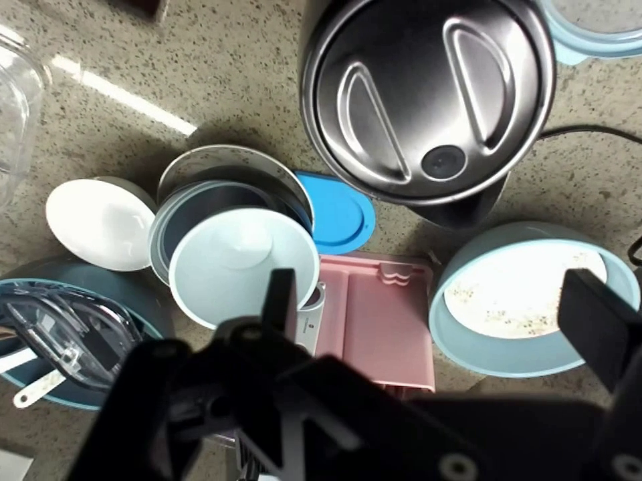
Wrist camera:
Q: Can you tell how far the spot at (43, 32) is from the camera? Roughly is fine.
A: 479 millimeters
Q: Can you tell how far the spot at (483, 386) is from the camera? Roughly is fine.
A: 746 millimeters
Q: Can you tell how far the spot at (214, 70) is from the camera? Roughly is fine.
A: 486 millimeters
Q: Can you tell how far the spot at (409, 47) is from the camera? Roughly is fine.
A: 217 millimeters
